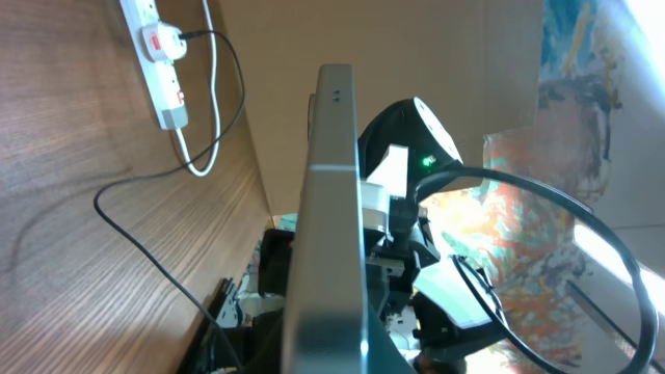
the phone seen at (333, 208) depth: 3 in
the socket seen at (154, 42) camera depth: 18 in
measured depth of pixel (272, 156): 39 in
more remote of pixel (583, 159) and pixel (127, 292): pixel (583, 159)
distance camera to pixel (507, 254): 112 in
